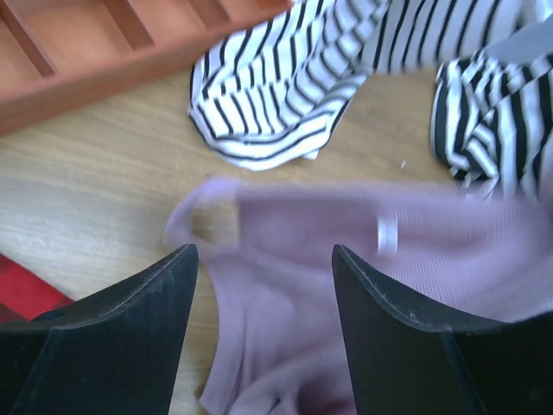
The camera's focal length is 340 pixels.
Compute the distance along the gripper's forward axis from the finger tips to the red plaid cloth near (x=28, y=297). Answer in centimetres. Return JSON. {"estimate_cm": 2.2}
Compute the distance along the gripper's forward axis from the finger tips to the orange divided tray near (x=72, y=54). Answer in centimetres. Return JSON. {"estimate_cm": 21.3}
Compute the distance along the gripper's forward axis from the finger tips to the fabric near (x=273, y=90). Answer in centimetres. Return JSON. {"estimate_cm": 24.5}
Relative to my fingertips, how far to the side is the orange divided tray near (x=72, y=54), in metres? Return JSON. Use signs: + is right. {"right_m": -0.175}
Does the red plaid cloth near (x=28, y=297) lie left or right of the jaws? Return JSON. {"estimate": "left"}
